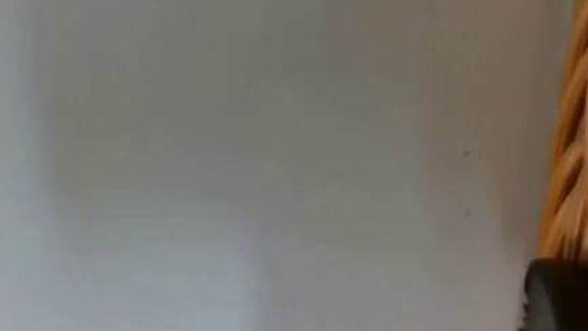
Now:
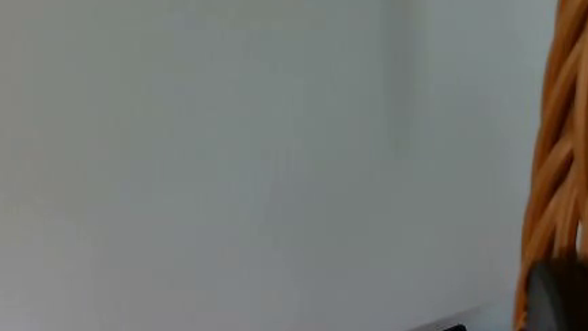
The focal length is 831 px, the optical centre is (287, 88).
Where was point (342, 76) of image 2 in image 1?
out of view
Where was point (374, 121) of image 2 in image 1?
out of view
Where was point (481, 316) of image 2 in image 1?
out of view
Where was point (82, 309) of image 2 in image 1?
out of view
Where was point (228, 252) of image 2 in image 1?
out of view
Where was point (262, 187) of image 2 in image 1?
out of view
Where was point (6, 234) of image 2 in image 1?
out of view
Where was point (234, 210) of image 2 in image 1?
out of view
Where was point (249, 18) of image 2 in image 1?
out of view
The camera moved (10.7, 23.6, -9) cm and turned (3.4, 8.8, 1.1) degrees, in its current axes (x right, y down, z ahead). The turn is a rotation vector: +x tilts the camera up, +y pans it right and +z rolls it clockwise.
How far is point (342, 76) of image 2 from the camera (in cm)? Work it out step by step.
In image 1: out of view, so can't triangulate
Estimated depth ≈ 34.1 cm
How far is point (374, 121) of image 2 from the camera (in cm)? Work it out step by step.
In image 1: out of view, so can't triangulate
Estimated depth ≈ 35.2 cm
